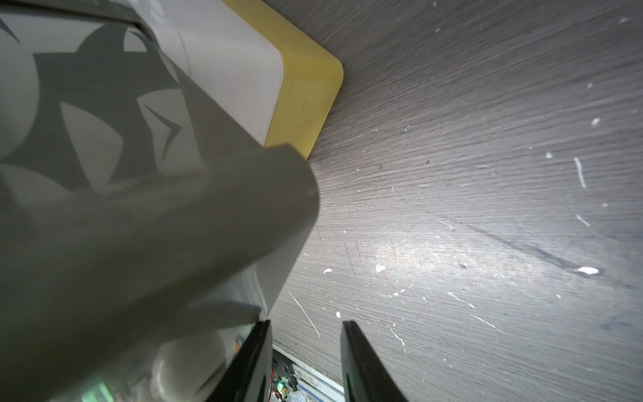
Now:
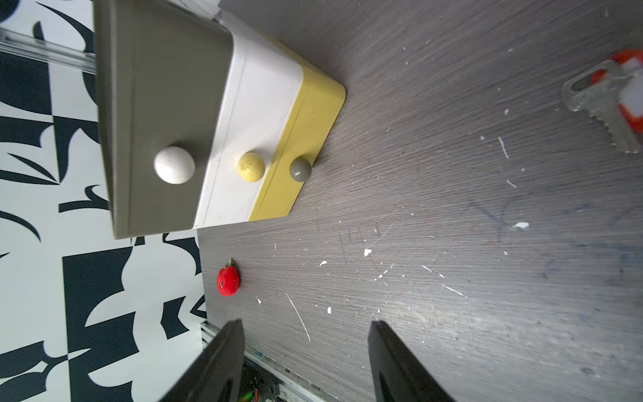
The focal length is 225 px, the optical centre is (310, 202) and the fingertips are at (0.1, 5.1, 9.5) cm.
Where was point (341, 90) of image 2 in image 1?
[338, 70]
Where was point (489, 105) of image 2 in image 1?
[568, 110]
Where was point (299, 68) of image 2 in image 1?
[276, 54]
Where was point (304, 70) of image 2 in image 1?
[282, 55]
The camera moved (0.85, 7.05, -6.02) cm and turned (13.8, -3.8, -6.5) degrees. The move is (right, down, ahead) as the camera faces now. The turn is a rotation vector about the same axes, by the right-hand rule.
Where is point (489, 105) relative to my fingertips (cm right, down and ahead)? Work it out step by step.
Same point in image 1: (568, 110)
Lens distortion: small
Without the rotation = (568, 110) rotated by (-13.8, 3.8, 6.5) degrees = (596, 194)
Disparity in x = 596 - 489 = 107 px
Pixels from centre = 596 - 310 = 286 px
Depth = (focal length * move right - pixels from centre * move ahead) / disparity = (225 * 0.85 - 286 * (-6.02)) / 107 = (191.25 - (-1721.72)) / 107 = 1912.97 / 107 = 17.9 cm
Right of the camera ~ 14.2 cm
Down from the camera ~ -7.2 cm
Offset = (right, down, depth) - fingertips = (14.2, -7.2, 17.9) - (0.1, 5.1, 9.5) = (14.1, -12.3, 8.4) cm
Would closing now pinch that exact spot? no
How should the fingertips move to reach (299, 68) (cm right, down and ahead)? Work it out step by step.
Same point in image 1: (276, 54)
Lens distortion: small
Without the rotation = (276, 54) rotated by (-13.8, 3.8, 6.5) degrees = (306, 121)
Disparity in y = 121 - 68 = 53 px
Pixels from centre = 121 - 202 = -81 px
Depth = (focal length * move down - pixels from centre * move ahead) / disparity = (225 * 7.05 - (-81) * (-6.02)) / 53 = (1586.25 - 487.62) / 53 = 1098.63 / 53 = 20.7 cm
Right of the camera ~ -1.0 cm
Down from the camera ~ -11.4 cm
Offset = (right, down, depth) - fingertips = (-1.0, -11.4, 20.7) - (0.1, 5.1, 9.5) = (-1.1, -16.5, 11.2) cm
Would closing now pinch that exact spot? no
